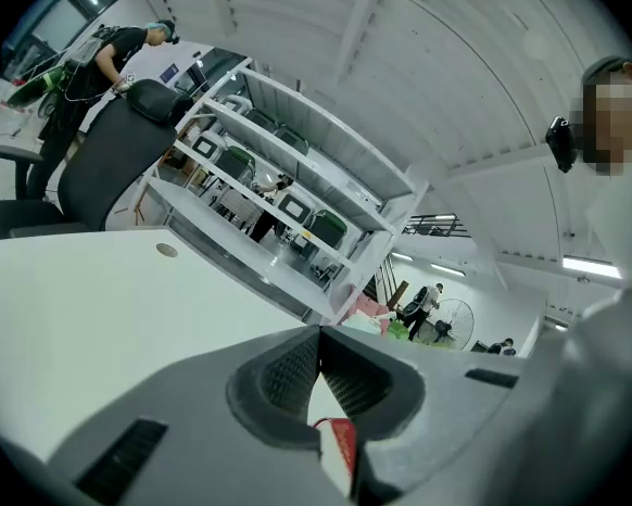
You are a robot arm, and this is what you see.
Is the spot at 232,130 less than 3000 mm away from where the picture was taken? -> Yep
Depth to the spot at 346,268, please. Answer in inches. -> 67.4 in
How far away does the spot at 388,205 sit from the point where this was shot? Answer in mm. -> 1704 mm
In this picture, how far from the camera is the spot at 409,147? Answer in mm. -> 1750 mm
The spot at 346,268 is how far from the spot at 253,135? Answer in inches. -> 59.5 in
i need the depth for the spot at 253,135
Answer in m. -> 1.069 m
